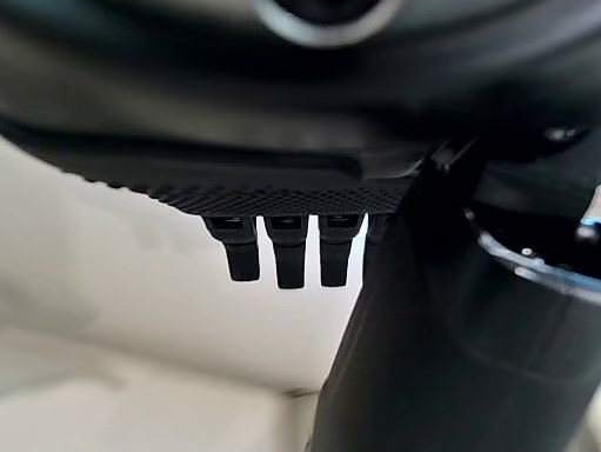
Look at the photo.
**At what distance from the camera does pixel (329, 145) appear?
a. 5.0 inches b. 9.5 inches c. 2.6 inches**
c

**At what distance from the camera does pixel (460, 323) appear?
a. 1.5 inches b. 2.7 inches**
b

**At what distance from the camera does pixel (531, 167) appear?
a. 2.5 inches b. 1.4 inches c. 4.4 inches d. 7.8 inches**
a

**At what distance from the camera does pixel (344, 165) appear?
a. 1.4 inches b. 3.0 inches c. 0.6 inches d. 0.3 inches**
b

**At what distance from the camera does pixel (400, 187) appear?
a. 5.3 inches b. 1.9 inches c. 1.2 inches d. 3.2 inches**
d

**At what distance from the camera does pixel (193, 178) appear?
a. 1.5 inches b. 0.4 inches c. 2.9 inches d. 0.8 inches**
c

